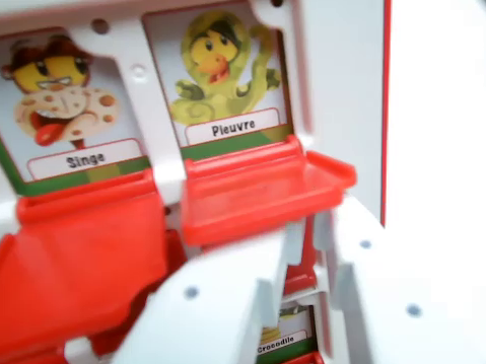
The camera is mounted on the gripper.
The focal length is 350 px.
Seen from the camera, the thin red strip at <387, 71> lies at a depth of 7.2 cm.
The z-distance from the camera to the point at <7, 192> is 7.1 cm.
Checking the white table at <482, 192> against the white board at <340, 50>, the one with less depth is the white board.
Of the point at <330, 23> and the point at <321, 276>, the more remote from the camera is the point at <321, 276>.
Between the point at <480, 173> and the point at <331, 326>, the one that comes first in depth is the point at <331, 326>.
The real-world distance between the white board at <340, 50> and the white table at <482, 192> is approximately 13.2 cm.
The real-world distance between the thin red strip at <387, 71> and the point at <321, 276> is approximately 5.5 cm.
